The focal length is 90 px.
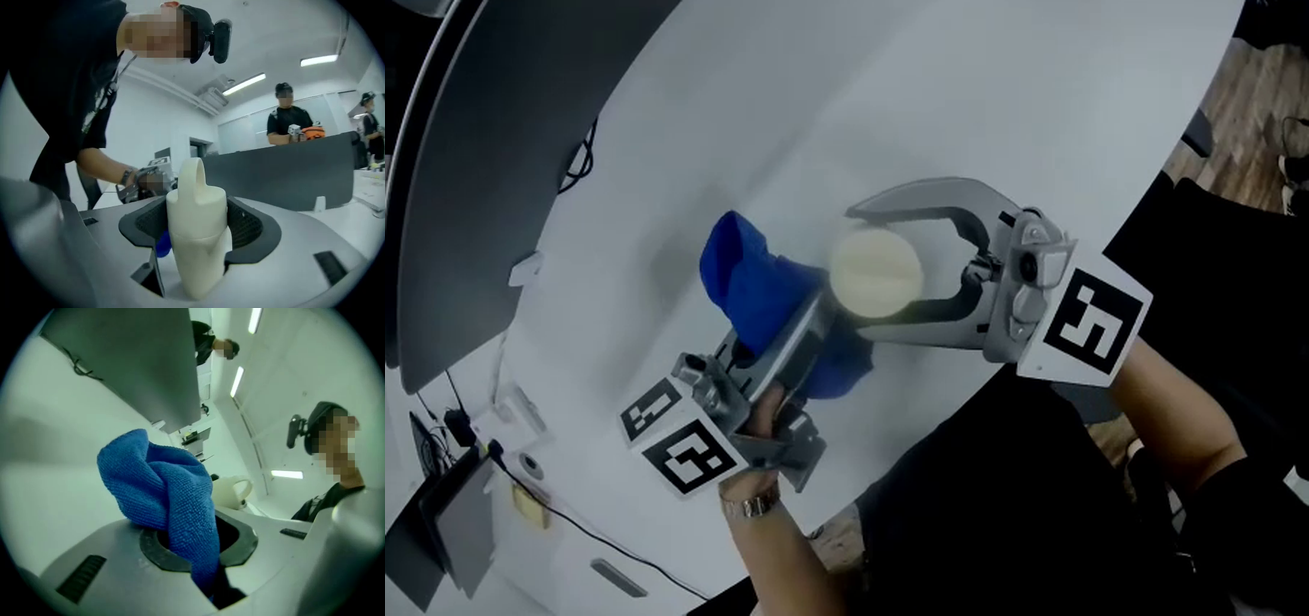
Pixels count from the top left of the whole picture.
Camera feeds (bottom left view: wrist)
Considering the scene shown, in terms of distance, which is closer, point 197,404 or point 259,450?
point 197,404

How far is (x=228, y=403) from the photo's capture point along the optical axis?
3399mm

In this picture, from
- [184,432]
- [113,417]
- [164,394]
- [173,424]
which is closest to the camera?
[113,417]

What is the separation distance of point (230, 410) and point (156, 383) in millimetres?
4093

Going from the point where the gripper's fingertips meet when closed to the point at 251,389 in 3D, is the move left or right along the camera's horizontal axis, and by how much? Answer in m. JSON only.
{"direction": "right", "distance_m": 1.817}

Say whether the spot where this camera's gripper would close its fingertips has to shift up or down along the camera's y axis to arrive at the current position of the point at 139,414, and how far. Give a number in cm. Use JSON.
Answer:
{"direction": "up", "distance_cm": 23.6}

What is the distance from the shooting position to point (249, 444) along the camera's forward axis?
3.42 metres

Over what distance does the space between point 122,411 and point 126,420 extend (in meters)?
0.03

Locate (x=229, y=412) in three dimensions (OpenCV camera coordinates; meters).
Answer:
(1.484, -2.029, 3.402)

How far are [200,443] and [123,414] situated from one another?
85.4 cm

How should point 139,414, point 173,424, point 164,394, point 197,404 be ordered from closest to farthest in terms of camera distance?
point 164,394
point 139,414
point 197,404
point 173,424

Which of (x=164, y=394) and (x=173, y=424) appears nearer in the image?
(x=164, y=394)

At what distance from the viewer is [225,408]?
11.147 feet

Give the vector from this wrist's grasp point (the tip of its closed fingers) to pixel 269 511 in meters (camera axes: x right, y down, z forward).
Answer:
(2.796, 1.817, 2.441)

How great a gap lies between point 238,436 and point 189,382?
3.74 metres

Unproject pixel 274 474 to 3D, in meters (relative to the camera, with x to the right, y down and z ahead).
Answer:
(2.435, 0.422, 2.219)

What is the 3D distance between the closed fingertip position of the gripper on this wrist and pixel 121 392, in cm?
32.6

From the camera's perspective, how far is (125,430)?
8.08 inches

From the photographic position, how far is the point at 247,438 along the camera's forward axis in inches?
134.56

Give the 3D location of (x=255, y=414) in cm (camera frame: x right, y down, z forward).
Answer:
(215.5, -162.1, 259.5)

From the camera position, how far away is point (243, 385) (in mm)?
2380

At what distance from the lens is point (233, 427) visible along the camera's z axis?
3403 mm

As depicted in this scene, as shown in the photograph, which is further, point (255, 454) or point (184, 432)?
point (255, 454)

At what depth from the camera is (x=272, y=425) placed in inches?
80.50

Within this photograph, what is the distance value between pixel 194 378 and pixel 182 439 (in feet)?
2.80

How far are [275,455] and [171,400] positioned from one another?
3537 mm

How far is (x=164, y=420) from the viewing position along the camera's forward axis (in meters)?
0.39
